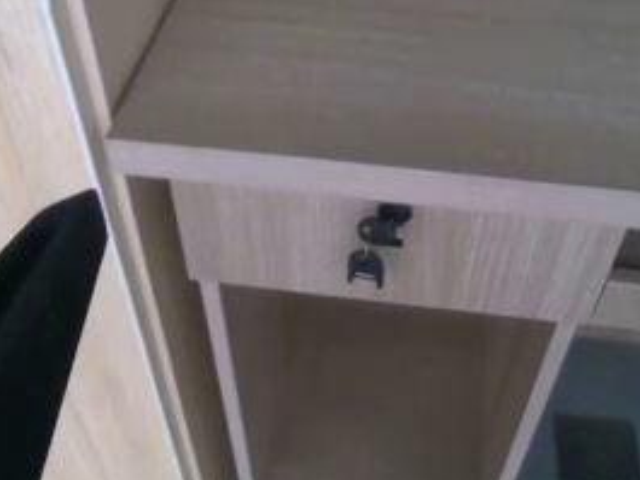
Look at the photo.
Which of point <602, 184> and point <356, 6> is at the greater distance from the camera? point <356, 6>
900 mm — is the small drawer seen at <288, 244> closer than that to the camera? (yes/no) yes
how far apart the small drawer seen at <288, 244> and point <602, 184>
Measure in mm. about 190 mm
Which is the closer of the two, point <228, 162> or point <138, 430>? point <228, 162>
